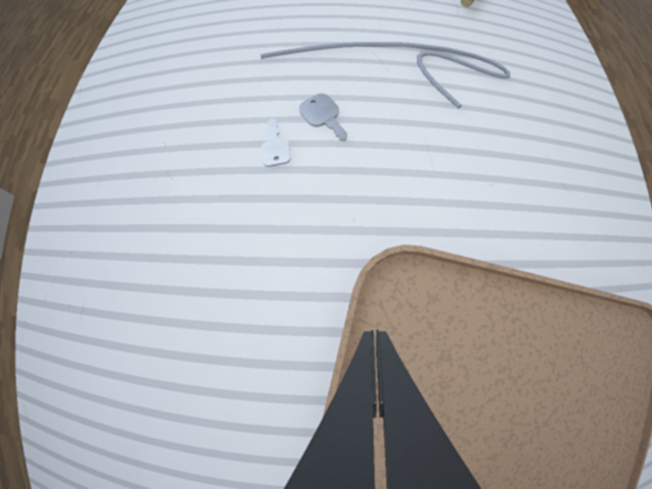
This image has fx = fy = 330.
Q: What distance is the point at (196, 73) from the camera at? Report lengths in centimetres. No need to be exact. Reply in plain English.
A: From the viewpoint of this photo, the point at (196, 73) is 25 cm away.
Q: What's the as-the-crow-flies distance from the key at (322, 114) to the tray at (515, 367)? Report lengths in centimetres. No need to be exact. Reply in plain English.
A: Measured in 3D, the distance from the key at (322, 114) to the tray at (515, 367) is 22 cm.
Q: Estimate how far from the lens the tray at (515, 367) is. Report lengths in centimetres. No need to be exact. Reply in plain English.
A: Seen from the camera, the tray at (515, 367) lies at a depth of 18 cm.
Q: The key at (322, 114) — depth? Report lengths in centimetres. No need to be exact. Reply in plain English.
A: The distance between the camera and the key at (322, 114) comes out to 23 cm.
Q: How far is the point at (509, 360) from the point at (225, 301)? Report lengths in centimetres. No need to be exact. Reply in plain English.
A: Measured in 3D, the distance from the point at (509, 360) to the point at (225, 301) is 18 cm.
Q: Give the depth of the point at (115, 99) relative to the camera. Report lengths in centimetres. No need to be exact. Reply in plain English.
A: The depth of the point at (115, 99) is 25 cm.
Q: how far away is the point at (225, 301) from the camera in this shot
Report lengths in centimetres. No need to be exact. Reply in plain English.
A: Measured from the camera, the point at (225, 301) is 20 cm away.
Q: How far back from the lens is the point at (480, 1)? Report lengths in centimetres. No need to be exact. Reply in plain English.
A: The image puts the point at (480, 1) at a depth of 27 cm.
